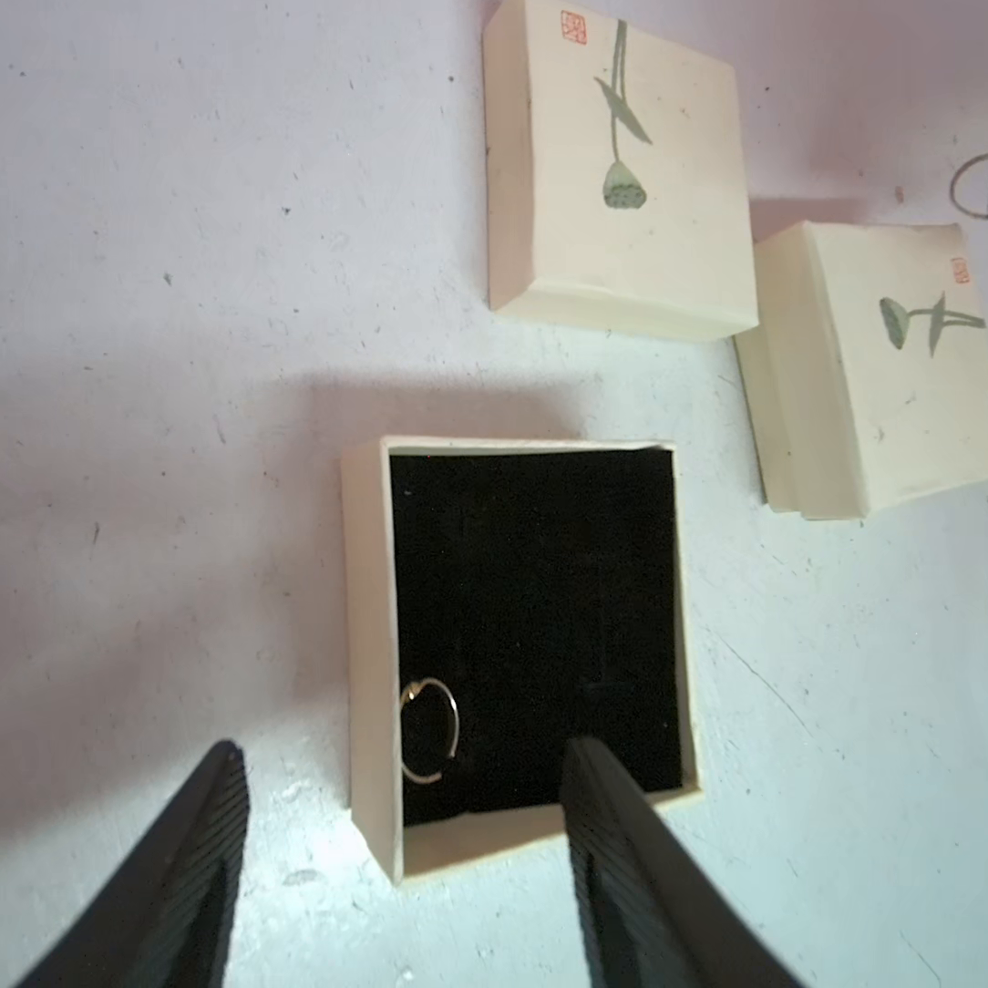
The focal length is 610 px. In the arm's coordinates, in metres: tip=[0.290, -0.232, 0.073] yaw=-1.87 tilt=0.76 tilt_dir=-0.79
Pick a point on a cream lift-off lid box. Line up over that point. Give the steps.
Cream lift-off lid box: pixel (370, 603)
Going straight down, the gripper lands at: (304, 697)
Offset right in the picture ≈ 0.010 m
Offset up in the picture ≈ 0.022 m
Picture right, in the arm's axes = (cos(yaw), sin(yaw)) = (cos(-1.87), sin(-1.87)) = (-0.295, -0.956)
Picture up, in the arm's axes = (-sin(yaw), cos(yaw)) = (0.956, -0.295)
Move = offset right · picture right + offset up · picture up = 0.010 · (-0.295, -0.956) + 0.022 · (0.956, -0.295) = (0.018, -0.016) m
New position = tip + move = (0.290, -0.232) + (0.018, -0.016) = (0.308, -0.248) m
Distance to move = √(0.018² + (-0.016)²) = 0.024 m
Lined up before moving (within 0.02 m)? 0.024 ≥ 0.02, so no
